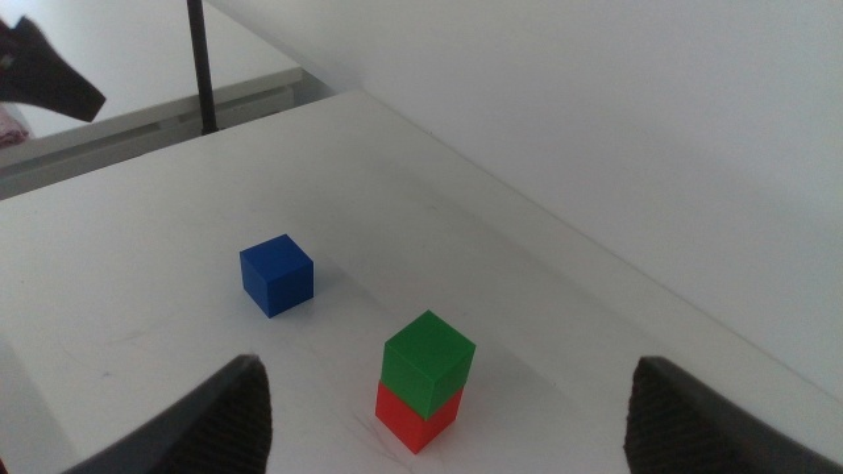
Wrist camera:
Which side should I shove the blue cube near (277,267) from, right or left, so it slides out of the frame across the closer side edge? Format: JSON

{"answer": "right"}

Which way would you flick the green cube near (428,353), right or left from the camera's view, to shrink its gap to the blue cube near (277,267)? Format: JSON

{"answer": "left"}

